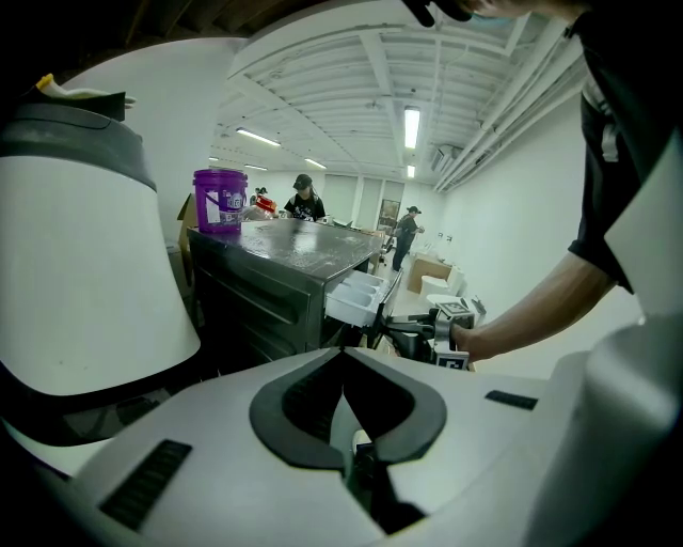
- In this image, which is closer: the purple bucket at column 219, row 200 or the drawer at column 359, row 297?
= drawer
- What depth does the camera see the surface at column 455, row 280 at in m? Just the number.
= 2.23
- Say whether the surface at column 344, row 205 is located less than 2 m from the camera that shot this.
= No
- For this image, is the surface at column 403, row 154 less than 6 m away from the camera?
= Yes
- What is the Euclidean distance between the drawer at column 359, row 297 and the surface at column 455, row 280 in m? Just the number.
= 2.65
